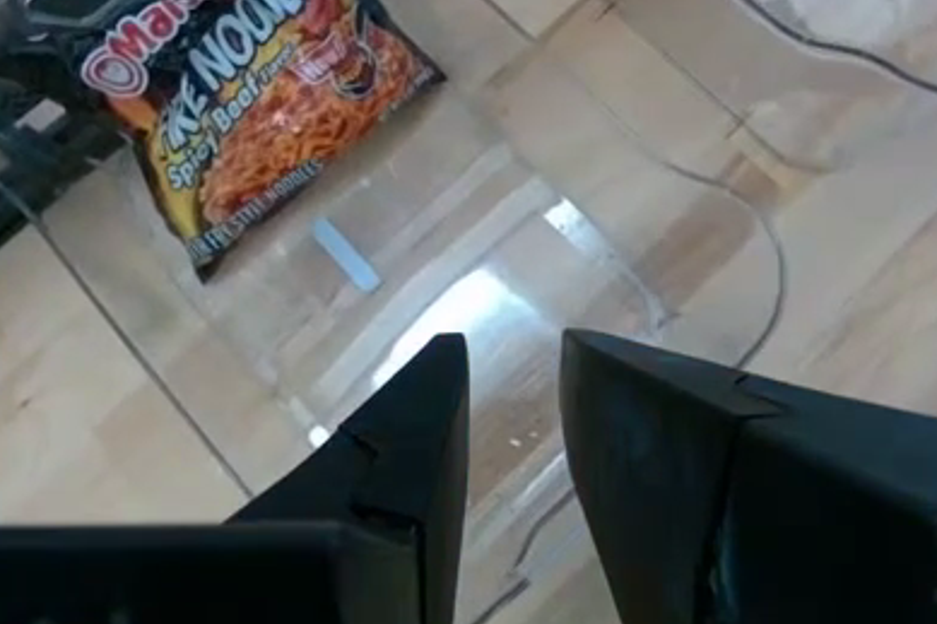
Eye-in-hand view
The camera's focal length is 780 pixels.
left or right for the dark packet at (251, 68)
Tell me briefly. For the dark packet at (251, 68), it's left.
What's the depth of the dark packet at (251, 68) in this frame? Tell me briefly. It's about 30.1 cm away.
